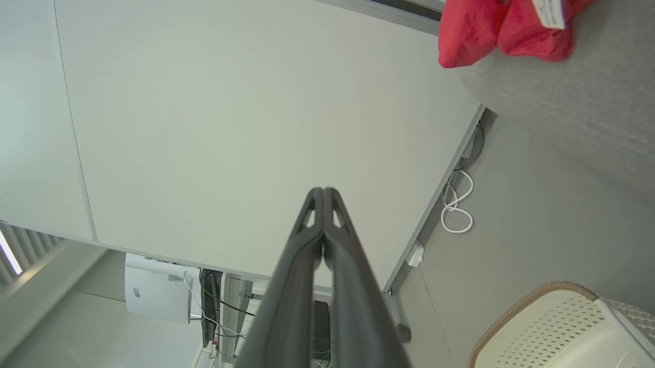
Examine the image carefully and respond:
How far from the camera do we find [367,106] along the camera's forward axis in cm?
69.9

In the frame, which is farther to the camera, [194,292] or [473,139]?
[194,292]

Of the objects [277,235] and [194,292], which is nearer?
[277,235]

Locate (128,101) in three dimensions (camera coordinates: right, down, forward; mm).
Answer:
(-560, -233, 697)

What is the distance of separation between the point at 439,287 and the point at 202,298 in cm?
113.8

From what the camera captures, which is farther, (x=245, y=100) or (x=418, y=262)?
(x=418, y=262)

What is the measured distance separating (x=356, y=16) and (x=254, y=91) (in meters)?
0.321

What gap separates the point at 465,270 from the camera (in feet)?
2.387

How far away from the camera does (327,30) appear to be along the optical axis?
0.608m

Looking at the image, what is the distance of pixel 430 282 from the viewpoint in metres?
0.888

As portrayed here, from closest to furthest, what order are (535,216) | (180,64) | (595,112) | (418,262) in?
(595,112) → (535,216) → (180,64) → (418,262)

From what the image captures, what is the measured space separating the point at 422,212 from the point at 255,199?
58.2 cm

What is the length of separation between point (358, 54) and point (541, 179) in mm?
525

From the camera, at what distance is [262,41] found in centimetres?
62.0

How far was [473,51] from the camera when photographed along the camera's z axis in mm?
247

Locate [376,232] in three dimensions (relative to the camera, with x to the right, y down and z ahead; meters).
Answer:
(0.187, 0.183, 0.916)

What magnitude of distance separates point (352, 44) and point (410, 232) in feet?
2.140

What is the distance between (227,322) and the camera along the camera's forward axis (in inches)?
53.53

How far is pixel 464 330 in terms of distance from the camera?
0.682 metres

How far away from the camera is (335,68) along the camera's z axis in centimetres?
65.1

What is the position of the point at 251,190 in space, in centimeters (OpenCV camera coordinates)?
(-24.5, 2.7, 83.2)

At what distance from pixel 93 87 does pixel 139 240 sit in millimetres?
564

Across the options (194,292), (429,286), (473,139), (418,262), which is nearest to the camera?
(473,139)
